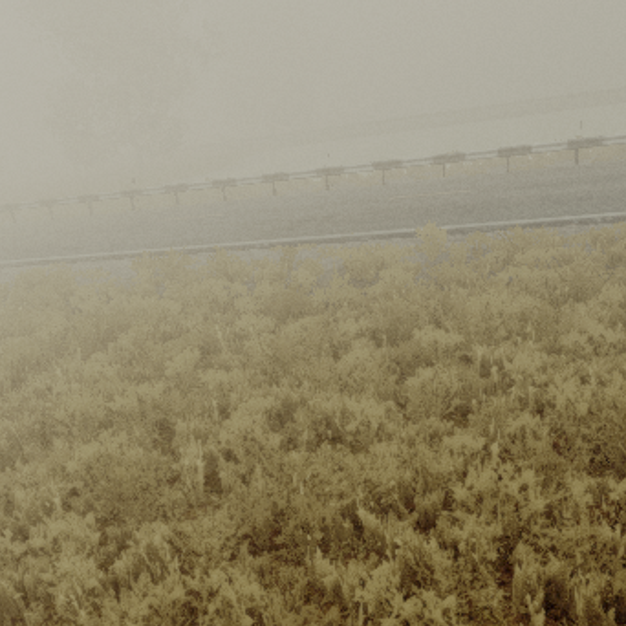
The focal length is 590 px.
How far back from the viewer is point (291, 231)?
48.7 feet

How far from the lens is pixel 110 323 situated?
376 inches

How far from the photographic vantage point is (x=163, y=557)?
4.28 m

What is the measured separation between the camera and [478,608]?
13.2ft

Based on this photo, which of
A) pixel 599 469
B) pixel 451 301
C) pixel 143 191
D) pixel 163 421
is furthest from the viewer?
pixel 143 191

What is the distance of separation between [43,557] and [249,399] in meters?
2.63

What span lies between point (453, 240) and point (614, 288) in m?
4.87

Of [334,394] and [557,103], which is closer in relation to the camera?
[334,394]

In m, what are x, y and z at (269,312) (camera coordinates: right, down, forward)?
(-0.77, -0.03, 10.03)

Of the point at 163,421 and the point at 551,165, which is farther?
the point at 551,165

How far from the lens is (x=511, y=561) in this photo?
441 cm

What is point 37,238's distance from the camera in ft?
61.3

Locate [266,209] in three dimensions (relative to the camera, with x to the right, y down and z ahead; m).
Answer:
(-1.50, -3.22, 17.99)

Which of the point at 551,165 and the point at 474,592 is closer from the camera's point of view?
the point at 474,592

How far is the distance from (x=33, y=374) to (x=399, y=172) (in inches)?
688

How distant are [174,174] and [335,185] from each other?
56.7ft

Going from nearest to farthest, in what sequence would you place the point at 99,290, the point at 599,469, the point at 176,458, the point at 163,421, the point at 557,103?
the point at 599,469, the point at 176,458, the point at 163,421, the point at 99,290, the point at 557,103

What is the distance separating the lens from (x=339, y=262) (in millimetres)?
12271
